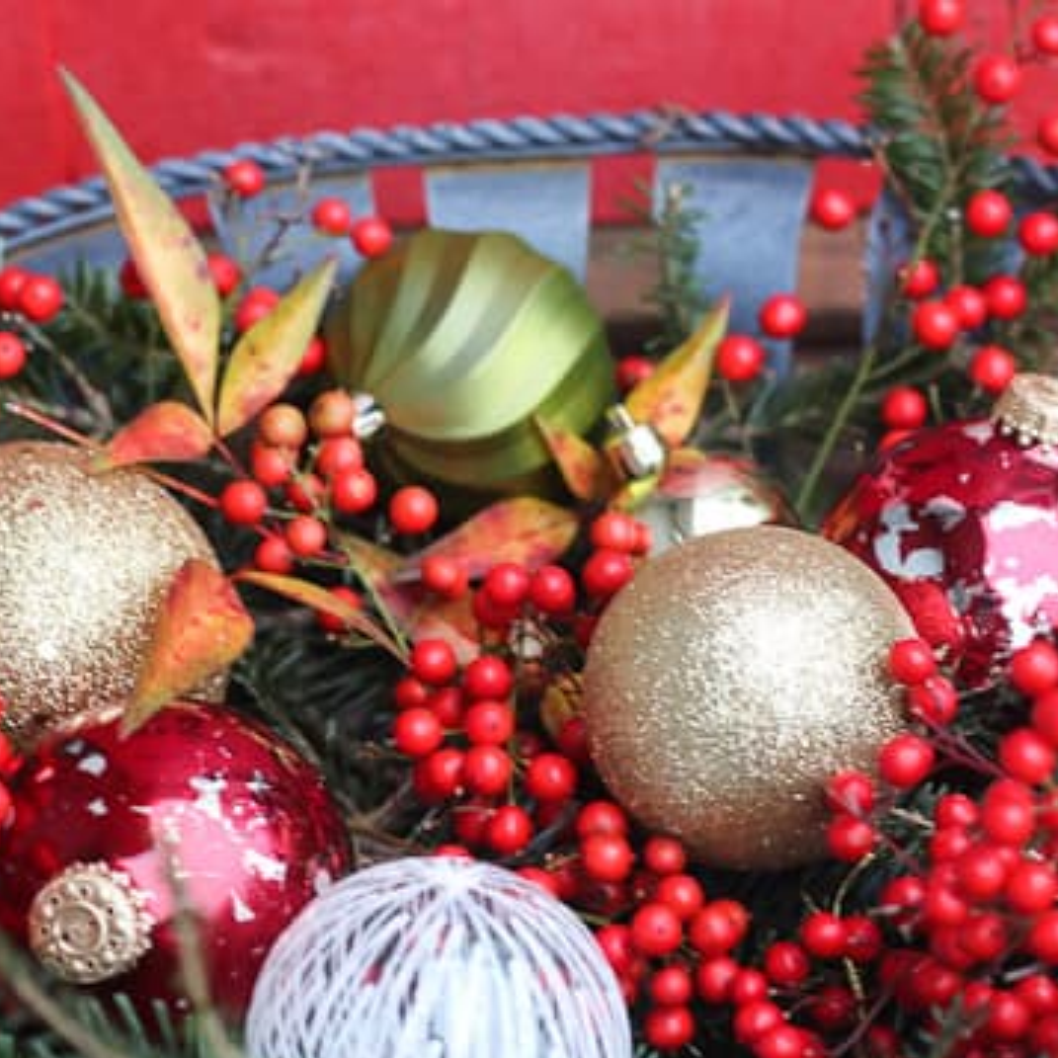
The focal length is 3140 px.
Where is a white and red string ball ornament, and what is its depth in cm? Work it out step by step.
Location: (448, 1003)
Endpoints: (268, 958), (629, 1050)
Apparent size = √((629 − 268)² + (1050 − 958)²) = 373 px
Physical size ≈ 6.8 cm
Depth = focal length × physical size / apparent size = 3140 × 6.8 / 373 = 57.2 cm
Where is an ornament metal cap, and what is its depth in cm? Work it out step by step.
Location: (90, 923)
Endpoints: (34, 952), (143, 896)
Apparent size = √((143 − 34)² + (952 − 896)²) = 123 px
Physical size ≈ 2.3 cm
Depth = focal length × physical size / apparent size = 3140 × 2.3 / 123 = 58.7 cm
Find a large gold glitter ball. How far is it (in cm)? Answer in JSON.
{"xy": [40, 573], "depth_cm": 63.2}
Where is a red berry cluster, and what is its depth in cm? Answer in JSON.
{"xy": [964, 902], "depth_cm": 56.2}
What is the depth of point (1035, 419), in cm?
65.7
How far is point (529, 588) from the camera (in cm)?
66.3
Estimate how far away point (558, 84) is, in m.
0.83
